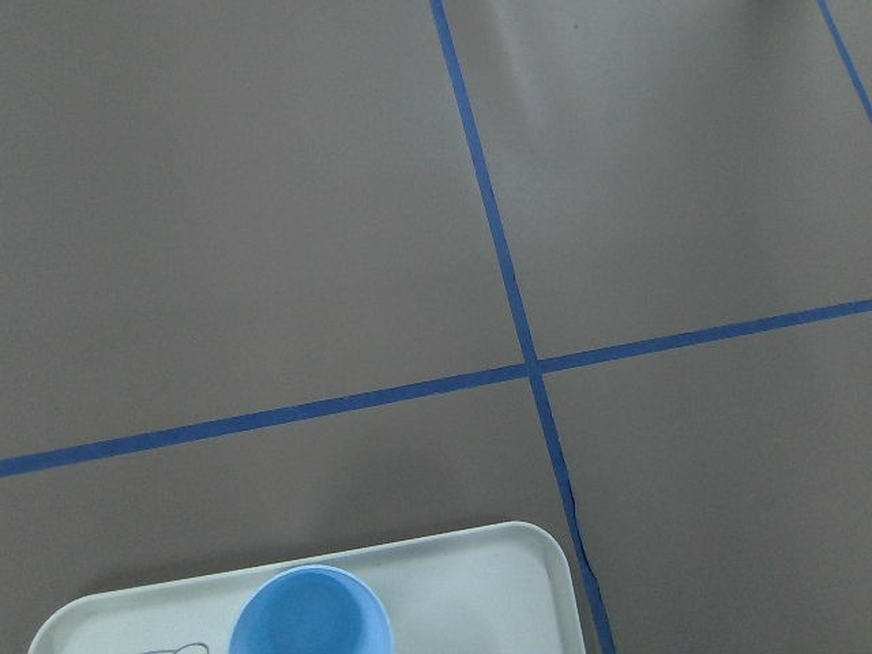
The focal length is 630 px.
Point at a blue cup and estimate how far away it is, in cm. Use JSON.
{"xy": [292, 626], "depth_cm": 33.9}
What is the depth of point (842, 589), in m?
0.447
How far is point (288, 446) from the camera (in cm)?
39.8
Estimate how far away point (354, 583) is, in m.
0.313
